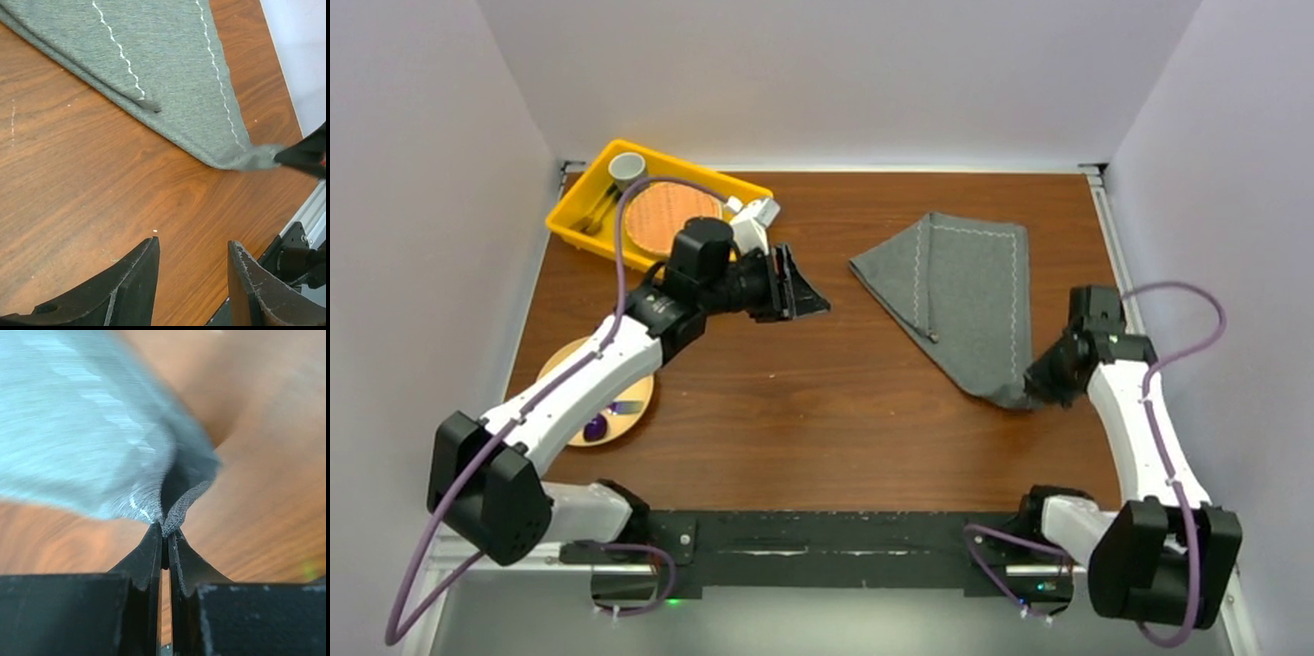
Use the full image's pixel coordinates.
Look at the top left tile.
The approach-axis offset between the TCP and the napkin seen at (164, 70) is 32.7 centimetres.
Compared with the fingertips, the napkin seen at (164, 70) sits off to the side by 5.1 centimetres left.
